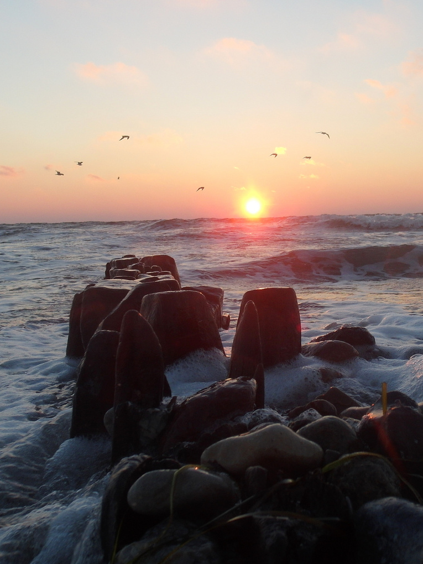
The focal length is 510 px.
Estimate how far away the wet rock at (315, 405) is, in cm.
254.3
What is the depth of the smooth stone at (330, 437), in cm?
190.8
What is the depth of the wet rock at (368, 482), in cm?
165.2
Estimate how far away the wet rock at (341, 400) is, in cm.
312.7
